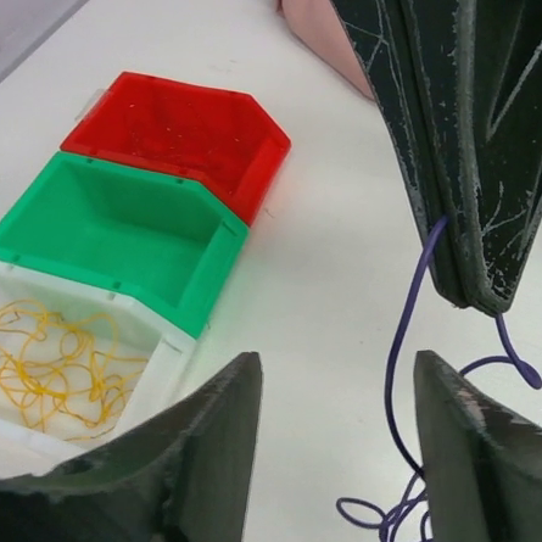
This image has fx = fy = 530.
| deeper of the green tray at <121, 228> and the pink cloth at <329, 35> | the pink cloth |
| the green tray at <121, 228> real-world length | 18.5 centimetres |
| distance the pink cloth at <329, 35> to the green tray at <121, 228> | 34.3 centimetres |
